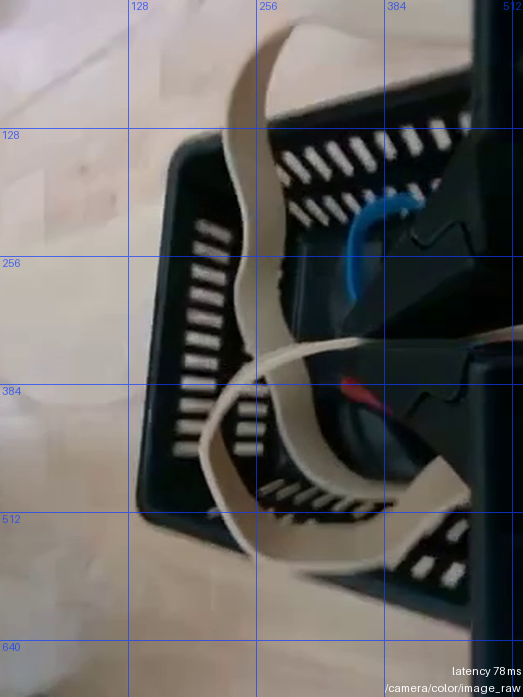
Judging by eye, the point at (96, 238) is 0.275 m from the camera.
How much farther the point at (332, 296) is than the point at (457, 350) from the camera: 0.116 m.
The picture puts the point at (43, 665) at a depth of 0.265 m.
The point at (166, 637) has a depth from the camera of 0.215 m.
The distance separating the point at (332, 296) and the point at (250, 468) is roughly 0.064 m.
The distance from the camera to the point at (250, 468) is 0.175 m.
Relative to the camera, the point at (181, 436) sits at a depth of 0.161 m.
